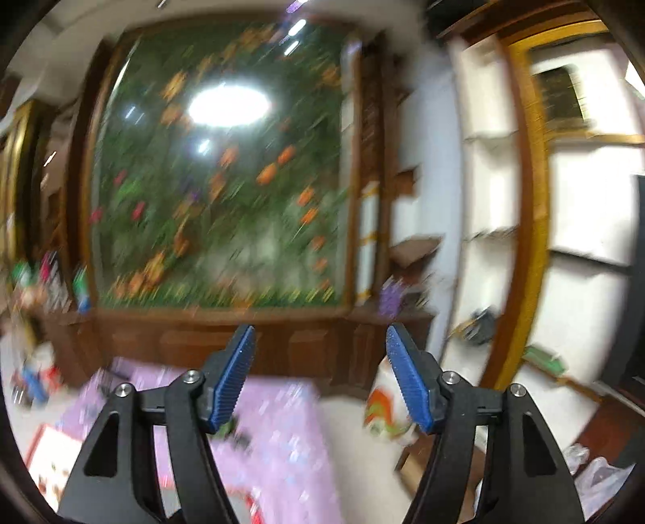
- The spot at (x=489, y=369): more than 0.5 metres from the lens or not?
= Yes.
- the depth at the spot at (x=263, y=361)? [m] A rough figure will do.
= 1.5
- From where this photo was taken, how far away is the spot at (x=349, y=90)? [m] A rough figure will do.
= 1.3
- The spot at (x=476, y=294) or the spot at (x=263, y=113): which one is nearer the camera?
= spot at (x=476, y=294)
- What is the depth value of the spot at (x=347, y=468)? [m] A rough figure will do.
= 1.1
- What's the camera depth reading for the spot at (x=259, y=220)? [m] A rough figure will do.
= 1.4
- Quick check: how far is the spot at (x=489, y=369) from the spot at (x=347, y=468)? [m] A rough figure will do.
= 0.9
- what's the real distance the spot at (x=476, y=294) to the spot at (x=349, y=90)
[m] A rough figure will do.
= 1.4
